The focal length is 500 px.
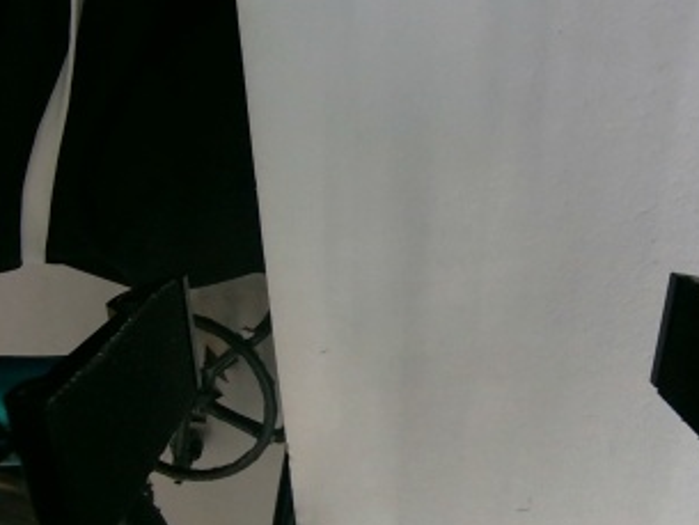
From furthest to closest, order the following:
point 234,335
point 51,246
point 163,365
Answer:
point 234,335 > point 51,246 > point 163,365

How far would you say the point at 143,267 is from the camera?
291 mm

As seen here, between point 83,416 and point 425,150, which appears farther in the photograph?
point 425,150

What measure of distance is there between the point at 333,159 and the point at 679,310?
0.397 ft

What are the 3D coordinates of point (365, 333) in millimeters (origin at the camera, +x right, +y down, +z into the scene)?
(6, 28, 196)

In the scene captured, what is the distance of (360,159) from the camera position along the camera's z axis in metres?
0.177

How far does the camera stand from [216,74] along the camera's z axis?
255 millimetres

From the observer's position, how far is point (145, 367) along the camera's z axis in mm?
79

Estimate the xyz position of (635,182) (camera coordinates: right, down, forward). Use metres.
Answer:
(0.099, -0.028, 0.168)

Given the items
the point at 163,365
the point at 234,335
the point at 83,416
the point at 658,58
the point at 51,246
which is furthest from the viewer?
the point at 234,335

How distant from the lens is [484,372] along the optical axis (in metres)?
0.194

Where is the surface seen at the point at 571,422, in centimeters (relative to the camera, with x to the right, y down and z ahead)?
(8.9, 6.4, 19.5)

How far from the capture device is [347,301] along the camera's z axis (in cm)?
19.3

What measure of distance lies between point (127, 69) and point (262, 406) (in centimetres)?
79.1

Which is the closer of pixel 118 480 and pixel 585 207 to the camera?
pixel 118 480

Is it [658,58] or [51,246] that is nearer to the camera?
[658,58]

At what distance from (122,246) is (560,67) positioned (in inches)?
9.49

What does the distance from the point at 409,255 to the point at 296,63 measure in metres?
0.078

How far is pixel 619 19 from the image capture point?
0.503ft

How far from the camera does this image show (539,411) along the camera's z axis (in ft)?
0.641

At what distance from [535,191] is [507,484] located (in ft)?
0.405

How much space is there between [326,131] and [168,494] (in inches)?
43.90

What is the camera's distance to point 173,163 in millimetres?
268
